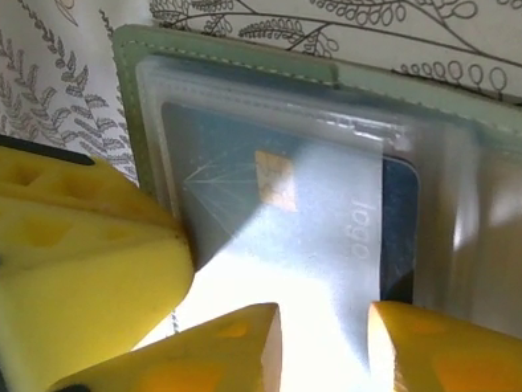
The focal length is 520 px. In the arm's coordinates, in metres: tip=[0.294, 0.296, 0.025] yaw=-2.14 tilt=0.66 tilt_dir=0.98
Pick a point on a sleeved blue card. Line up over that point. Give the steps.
Sleeved blue card: pixel (399, 203)
Spot straight below the gripper: (360, 295)
Error right in the image ≈ 0.007 m
Error up in the image ≈ 0.023 m
Image right, in the arm's axes = (cos(yaw), sin(yaw)) = (cos(-2.14), sin(-2.14)) = (-0.539, -0.842)
Image up, in the arm's axes = (-sin(yaw), cos(yaw)) = (0.842, -0.539)
Move = error right × image right + error up × image up = 0.007 × (-0.539, -0.842) + 0.023 × (0.842, -0.539) = (0.016, -0.018) m
Goal = tip + move = (0.294, 0.296) + (0.016, -0.018) = (0.310, 0.278) m
Distance to move = √(0.016² + (-0.018)²) = 0.024 m
Lined up before the move (within 0.02 m)? 0.024 ≥ 0.02, so no
